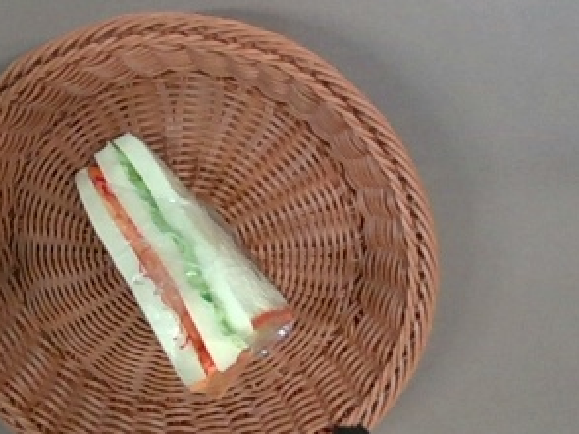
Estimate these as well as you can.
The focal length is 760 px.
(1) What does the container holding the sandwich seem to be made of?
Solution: Woven wicker
(2) What's the z-distance of the basket at (16, 342) from the camera? (in centimeters) Leave out the unit.
Solution: 47.5
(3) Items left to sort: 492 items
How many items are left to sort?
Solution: There are 492 items left to sort.
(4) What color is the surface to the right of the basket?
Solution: Grey
(5) Depth reading at point (316, 191)? (in centimeters) Leave out the unit.
Solution: 46.1
(6) What's the spatial distance between point (534, 413) and point (77, 142)? (in centimeters) Leave out the unit.
Solution: 33.7
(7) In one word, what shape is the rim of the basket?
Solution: Round
(8) Give an estimate of the distance between the basket at (16, 342) and point (440, 213). (in centimeters) Leave out the unit.
Solution: 27.6
